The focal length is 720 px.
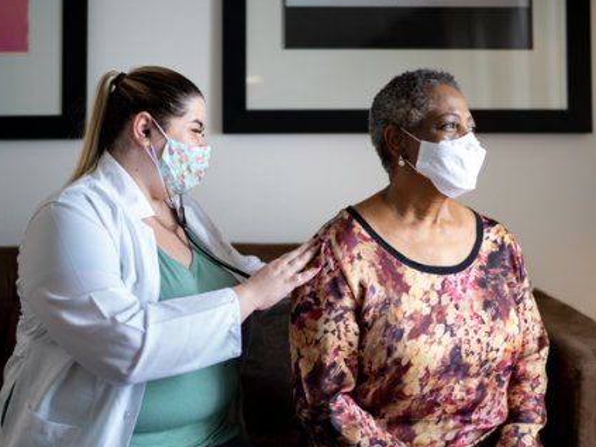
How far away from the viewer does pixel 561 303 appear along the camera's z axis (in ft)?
6.40

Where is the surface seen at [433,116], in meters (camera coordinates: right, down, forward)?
(0.27, -0.21, 1.40)

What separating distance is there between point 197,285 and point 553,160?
137 centimetres

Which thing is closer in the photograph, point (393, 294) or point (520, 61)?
point (393, 294)

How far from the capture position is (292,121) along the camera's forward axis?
88.9 inches

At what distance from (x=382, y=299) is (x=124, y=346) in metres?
0.48

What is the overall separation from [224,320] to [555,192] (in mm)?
1445

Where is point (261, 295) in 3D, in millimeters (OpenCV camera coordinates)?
(-68, 134, 1342)

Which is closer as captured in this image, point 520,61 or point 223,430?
point 223,430

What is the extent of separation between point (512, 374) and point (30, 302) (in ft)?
3.11

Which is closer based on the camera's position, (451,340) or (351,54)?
(451,340)

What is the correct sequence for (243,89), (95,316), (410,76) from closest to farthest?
1. (95,316)
2. (410,76)
3. (243,89)

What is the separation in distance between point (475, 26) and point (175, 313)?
4.88ft

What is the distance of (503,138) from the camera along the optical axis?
2.29 m

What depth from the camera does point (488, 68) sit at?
2262 mm

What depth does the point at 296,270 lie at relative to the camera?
1377mm

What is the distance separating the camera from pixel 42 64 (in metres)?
2.27

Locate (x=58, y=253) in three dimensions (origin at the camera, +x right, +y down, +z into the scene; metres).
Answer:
(-0.41, 0.05, 1.24)

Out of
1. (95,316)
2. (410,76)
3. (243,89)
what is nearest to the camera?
(95,316)

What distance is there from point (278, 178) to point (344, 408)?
3.63 ft

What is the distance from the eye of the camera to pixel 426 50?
7.44ft

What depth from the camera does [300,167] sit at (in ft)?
7.54

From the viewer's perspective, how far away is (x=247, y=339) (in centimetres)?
162
